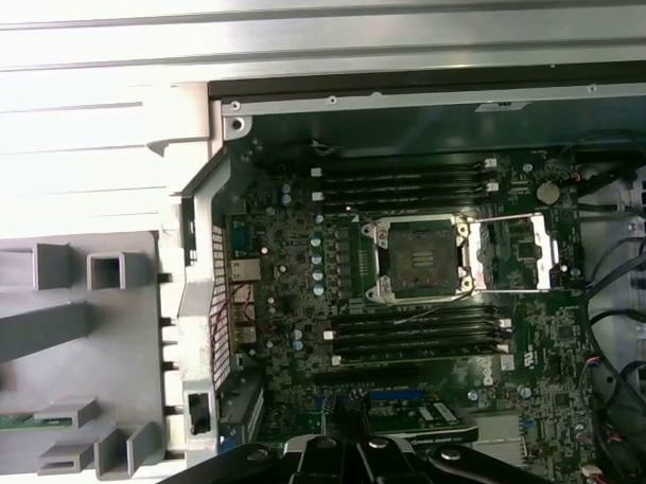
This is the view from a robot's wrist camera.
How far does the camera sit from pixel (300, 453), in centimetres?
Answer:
Approximately 10.2cm.
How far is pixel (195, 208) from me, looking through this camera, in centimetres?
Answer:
Roughly 22.7cm from the viewpoint.
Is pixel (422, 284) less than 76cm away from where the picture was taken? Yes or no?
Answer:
yes
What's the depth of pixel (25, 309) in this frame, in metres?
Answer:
Its depth is about 0.367m.
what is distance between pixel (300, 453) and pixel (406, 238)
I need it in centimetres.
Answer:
I'd say 27.7cm.
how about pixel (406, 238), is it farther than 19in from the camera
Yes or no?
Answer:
no
